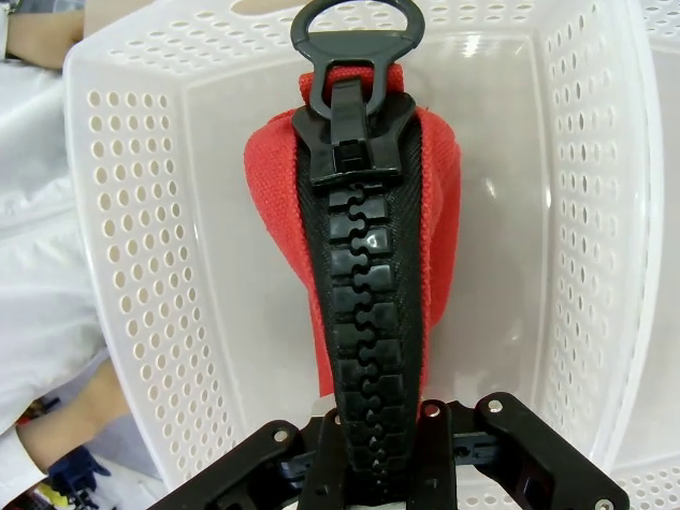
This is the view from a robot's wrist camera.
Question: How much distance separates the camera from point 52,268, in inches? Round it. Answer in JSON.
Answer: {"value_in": 10}

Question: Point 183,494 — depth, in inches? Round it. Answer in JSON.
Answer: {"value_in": 3}

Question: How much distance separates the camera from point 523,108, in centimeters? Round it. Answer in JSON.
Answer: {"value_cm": 15}

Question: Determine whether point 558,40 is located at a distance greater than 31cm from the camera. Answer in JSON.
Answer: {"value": false}

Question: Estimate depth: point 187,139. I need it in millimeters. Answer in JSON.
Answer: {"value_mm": 193}

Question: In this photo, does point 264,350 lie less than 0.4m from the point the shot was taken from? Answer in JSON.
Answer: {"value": true}

